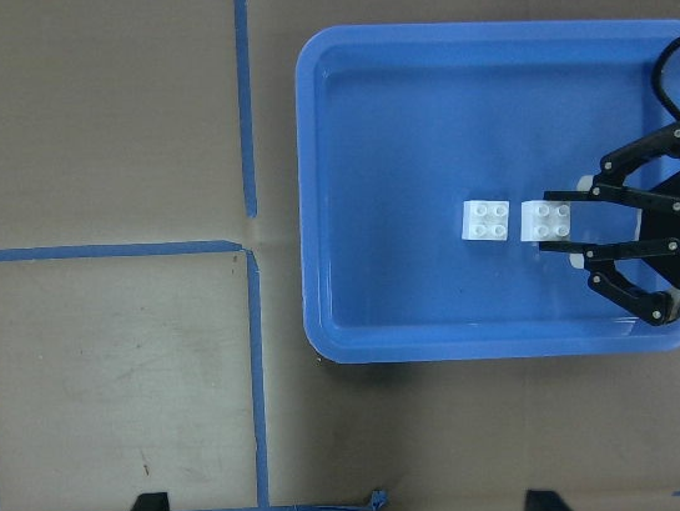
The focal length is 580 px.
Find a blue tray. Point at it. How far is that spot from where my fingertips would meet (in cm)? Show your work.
Where the fingertips would meet: pixel (350, 497), depth ≈ 16.0 cm
Blue tray: pixel (424, 119), depth ≈ 48.3 cm
Ahead = object depth − fingertip depth = 48.3 − 16.0 = 32.3 cm
Right of the fingertips ≈ 8.7 cm
Down from the fingertips ≈ -20.0 cm
Distance = √(ahead² + right² + down²) = √(32.3² + 8.7² + (-20.0)²) = 39.0 cm
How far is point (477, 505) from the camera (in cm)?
52.4
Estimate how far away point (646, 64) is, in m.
0.481
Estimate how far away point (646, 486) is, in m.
0.526
